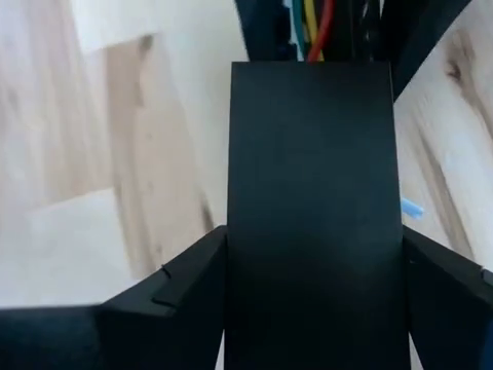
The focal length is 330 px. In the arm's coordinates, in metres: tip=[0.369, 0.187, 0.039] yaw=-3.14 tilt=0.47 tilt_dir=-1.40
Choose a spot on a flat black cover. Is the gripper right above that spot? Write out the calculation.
Flat black cover: pixel (312, 195)
Where the gripper would land: (318, 239)
Gap right in the picture ≈ -0.002 m
Gap up in the picture ≈ 0.013 m
Picture right, in the arm's axes = (cos(yaw), sin(yaw)) = (cos(-3.14), sin(-3.14)) = (-1.000, -0.002)
Picture up, in the arm's axes = (-sin(yaw), cos(yaw)) = (0.002, -1.000)
Move = gap right · picture right + gap up · picture up = -0.002 · (-1.000, -0.002) + 0.013 · (0.002, -1.000) = (0.002, -0.013) m
New position = tip + move = (0.369, 0.187) + (0.002, -0.013) = (0.371, 0.174) m
Length of the move = √(0.002² + (-0.013)²) = 0.013 m
Lined up (within 0.02 m)? 0.013 < 0.02, so yes
